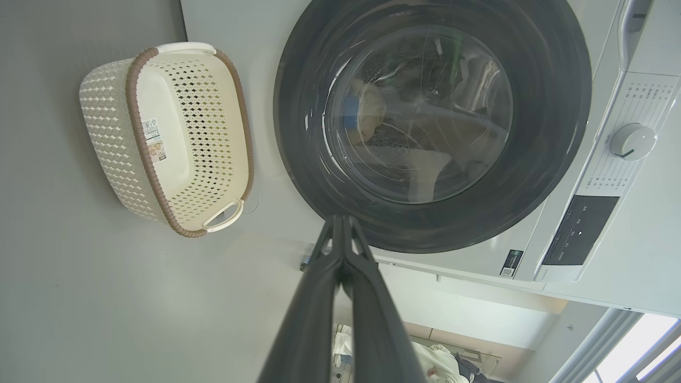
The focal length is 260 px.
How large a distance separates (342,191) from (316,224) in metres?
0.102

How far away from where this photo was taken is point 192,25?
0.425 m

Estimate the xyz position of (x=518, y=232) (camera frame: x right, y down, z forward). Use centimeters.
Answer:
(32.3, 8.5, 45.9)

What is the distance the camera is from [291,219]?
0.556 metres

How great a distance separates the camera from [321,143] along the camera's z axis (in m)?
0.468

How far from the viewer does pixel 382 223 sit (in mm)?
489

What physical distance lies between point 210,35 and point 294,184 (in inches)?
11.50

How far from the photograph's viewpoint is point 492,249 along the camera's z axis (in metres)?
0.481

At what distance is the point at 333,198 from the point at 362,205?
0.057 m

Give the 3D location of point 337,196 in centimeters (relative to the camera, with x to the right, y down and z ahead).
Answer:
(-0.5, 2.1, 48.9)

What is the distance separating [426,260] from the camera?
0.525 m

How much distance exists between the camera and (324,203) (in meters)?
0.487

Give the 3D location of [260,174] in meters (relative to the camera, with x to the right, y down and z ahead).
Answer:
(-0.161, -0.023, 0.524)

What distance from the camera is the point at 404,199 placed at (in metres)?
0.486

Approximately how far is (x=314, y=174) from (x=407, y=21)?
285 millimetres

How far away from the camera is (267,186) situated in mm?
534

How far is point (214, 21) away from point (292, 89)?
0.174 metres
